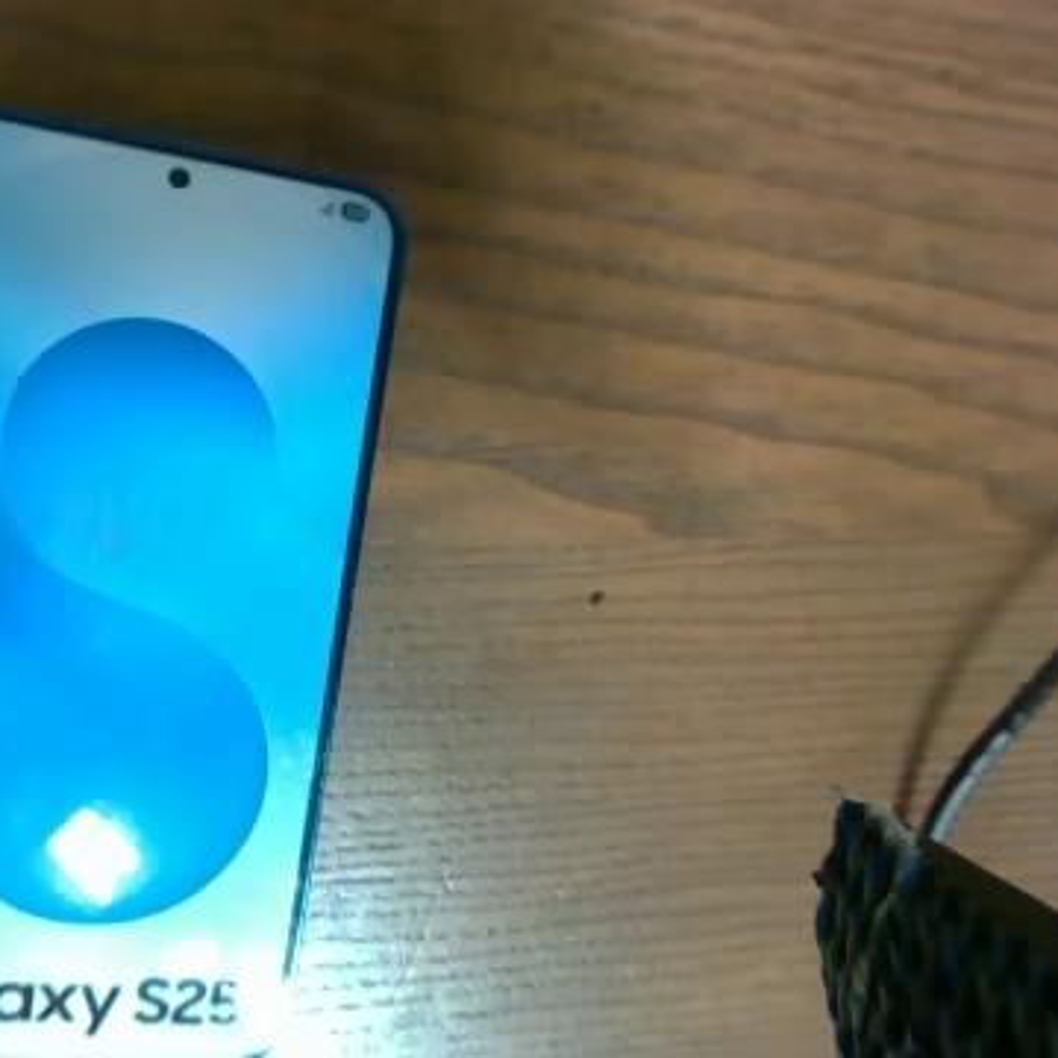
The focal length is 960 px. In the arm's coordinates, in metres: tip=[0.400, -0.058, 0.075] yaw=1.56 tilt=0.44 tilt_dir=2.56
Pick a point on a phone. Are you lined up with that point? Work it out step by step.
Phone: pixel (154, 283)
Spot straight below the gripper: (292, 691)
Gap right in the picture: about -0.023 m
Gap up in the picture: about 0.067 m
Picture right, in the arm's axes = (cos(yaw), sin(yaw)) = (cos(1.56), sin(1.56)) = (0.011, 1.000)
Picture up, in the arm's axes = (-sin(yaw), cos(yaw)) = (-1.000, 0.011)
Move = gap right * picture right + gap up * picture up = -0.023 * (0.011, 1.000) + 0.067 * (-1.000, 0.011) = (-0.067, -0.022) m
Target = tip + move = (0.400, -0.058) + (-0.067, -0.022) = (0.333, -0.080) m
Distance to move = sqrt((-0.067)^2 + (-0.022)^2) = 0.071 m
Lined up (within 0.02 m)? 0.071 >= 0.02, so no
